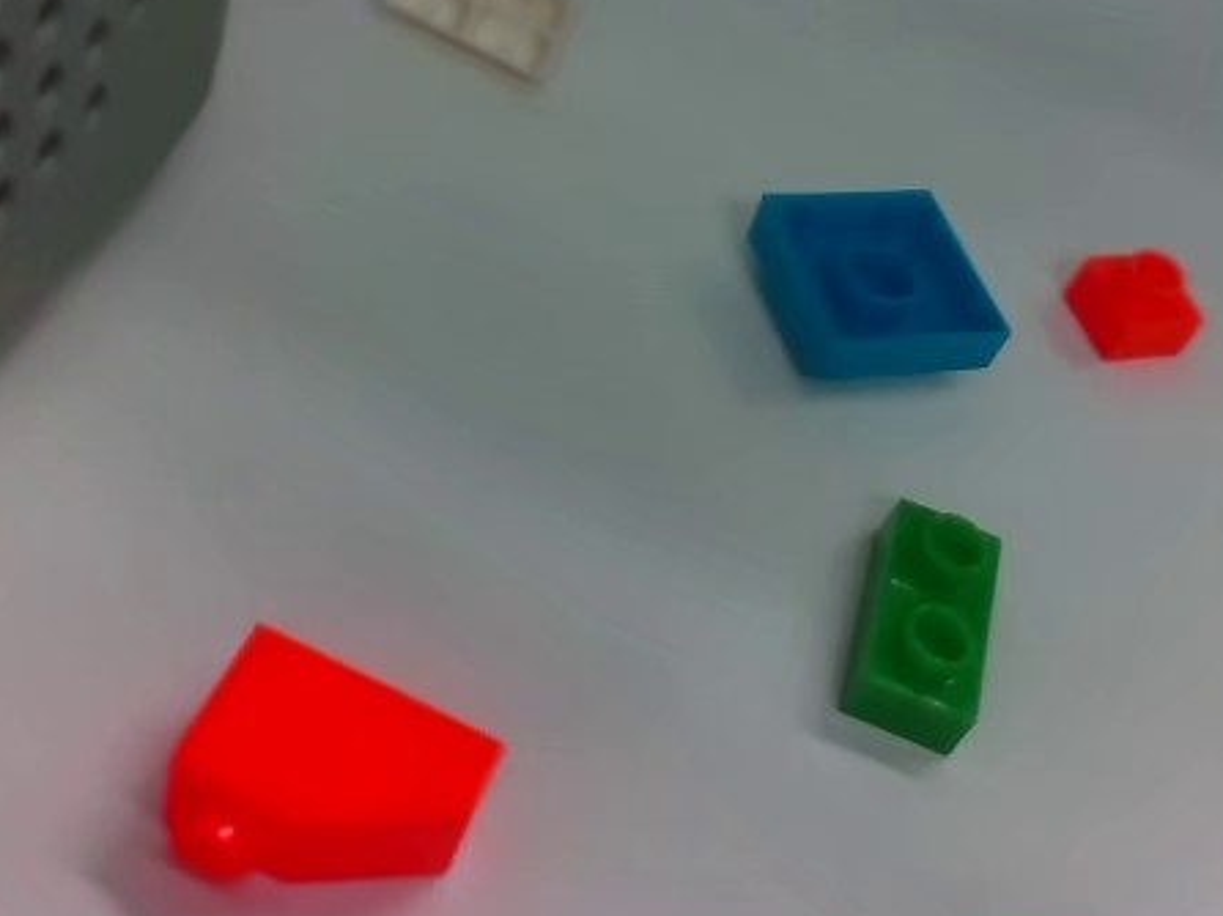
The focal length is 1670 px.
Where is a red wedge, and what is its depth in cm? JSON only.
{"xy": [330, 761], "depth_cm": 18.1}
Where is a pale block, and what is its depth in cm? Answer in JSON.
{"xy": [473, 4], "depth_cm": 29.1}
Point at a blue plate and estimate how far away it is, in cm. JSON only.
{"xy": [876, 281], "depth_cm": 26.5}
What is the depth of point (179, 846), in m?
0.179
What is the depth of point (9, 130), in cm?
18.5
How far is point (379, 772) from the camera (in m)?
0.181
